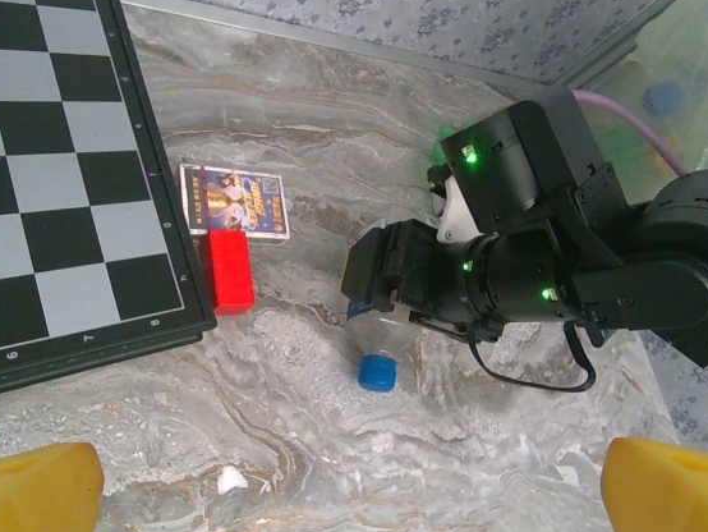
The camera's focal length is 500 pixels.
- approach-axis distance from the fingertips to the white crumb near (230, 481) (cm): 19
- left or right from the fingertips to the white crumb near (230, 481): left
